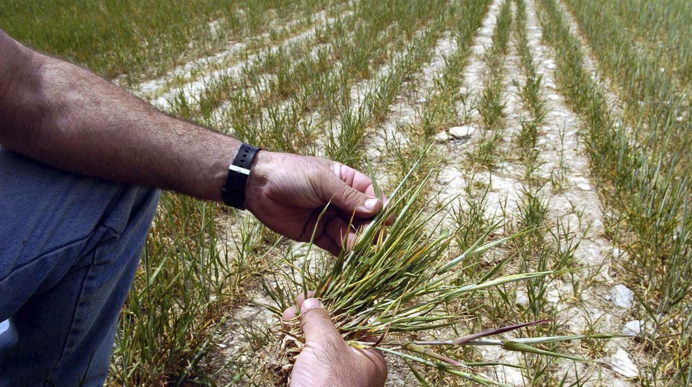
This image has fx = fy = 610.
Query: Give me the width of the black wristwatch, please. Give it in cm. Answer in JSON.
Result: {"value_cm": 2.0}
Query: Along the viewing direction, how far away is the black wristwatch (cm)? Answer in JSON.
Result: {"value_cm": 61.8}
